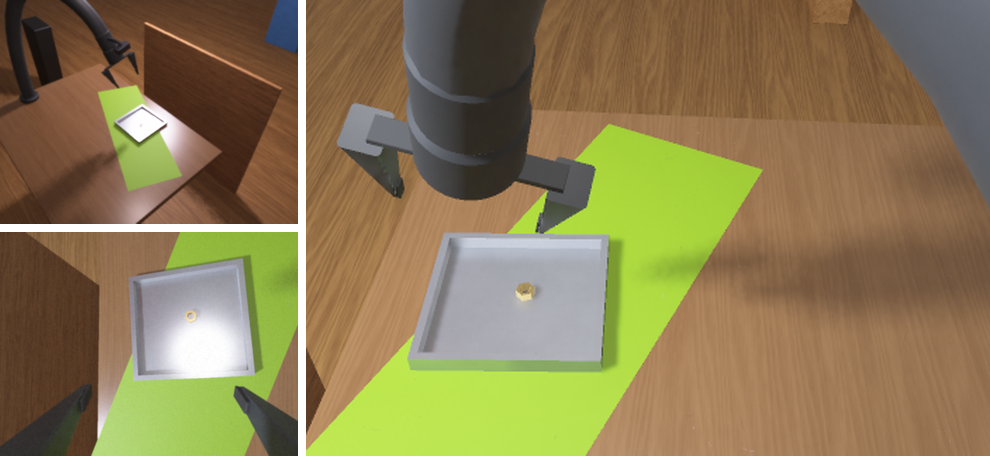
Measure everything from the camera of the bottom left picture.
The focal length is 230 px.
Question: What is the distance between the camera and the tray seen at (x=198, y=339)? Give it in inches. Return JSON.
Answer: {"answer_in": 14}

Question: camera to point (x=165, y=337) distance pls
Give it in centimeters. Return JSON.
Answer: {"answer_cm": 36}

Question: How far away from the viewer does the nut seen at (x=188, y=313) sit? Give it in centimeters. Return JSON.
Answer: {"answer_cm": 34}

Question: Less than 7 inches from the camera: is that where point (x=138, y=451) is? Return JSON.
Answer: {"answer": false}

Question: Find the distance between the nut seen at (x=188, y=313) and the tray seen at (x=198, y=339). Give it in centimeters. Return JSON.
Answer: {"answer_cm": 4}

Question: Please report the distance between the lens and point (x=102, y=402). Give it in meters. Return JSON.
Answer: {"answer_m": 0.38}

